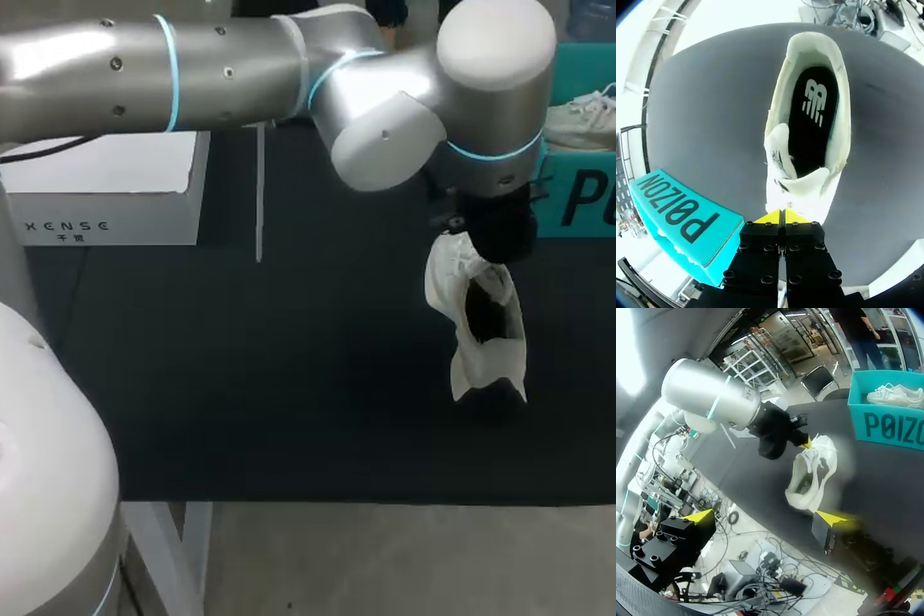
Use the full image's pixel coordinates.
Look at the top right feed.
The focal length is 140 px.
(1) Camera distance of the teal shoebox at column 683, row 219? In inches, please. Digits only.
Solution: 9.0
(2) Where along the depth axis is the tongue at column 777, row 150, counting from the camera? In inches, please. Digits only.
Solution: 4.6
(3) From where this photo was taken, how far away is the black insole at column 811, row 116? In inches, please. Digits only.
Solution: 6.3
